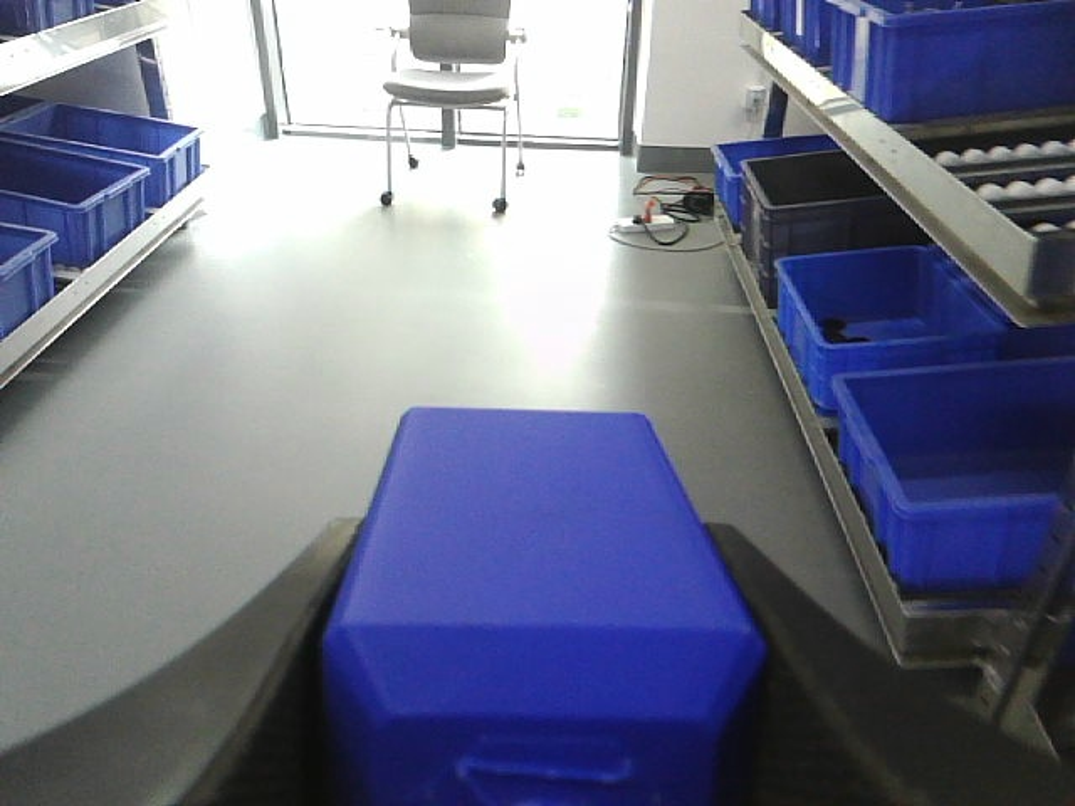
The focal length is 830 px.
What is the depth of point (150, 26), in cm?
236.5
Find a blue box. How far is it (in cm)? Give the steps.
Pixel: (543, 638)
Edges: (335, 605), (745, 608)
Size in pixels = sqrt((745 - 335)^2 + (608 - 605)^2) = 410 px
Actual size: about 4.5 cm
Depth = focal length * actual size / size in pixels = 830 * 4.5 / 410 = 9.1 cm
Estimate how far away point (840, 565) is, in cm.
150.7
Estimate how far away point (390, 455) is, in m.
0.129
